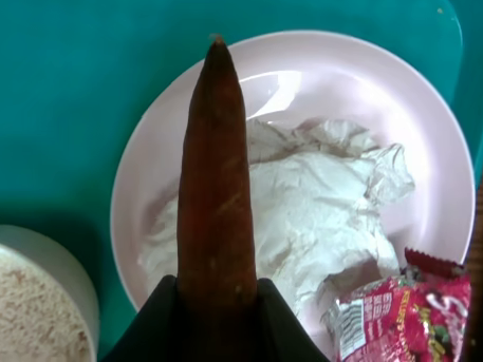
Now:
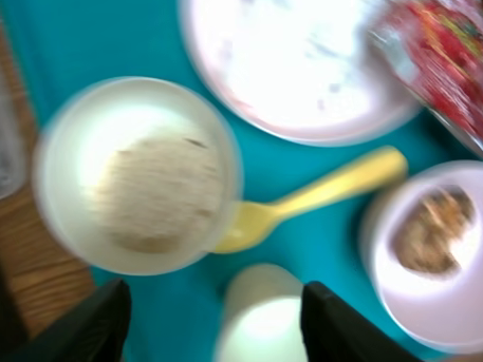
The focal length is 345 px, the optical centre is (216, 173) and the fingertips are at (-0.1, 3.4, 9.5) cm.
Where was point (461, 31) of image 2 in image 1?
[434, 334]
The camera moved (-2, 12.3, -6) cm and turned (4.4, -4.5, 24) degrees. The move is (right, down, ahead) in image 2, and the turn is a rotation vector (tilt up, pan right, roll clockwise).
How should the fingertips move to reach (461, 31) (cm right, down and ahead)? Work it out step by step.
In image 1: (434, 334)
Lens distortion: small
With the camera's turn undone = (434, 334) rotated by (-4.4, 4.5, -24) degrees = (539, 258)
Disparity in y = 258 - 31 = 227 px
Pixels from centre = 258 - 173 = 85 px
Depth = (focal length * move down - pixels from centre * move ahead) / disparity = (345 * 12.3 - 85 * (-6)) / 227 = (4243.5 - (-510)) / 227 = 4753.5 / 227 = 20.9 cm
Right of the camera ≈ 15.1 cm
Down from the camera ≈ -8.8 cm
Offset = (right, down, depth) - fingertips = (15.1, -8.8, 20.9) - (-0.1, 3.4, 9.5) = (15.2, -12.2, 11.4) cm
Is that point where the fingertips would close? no
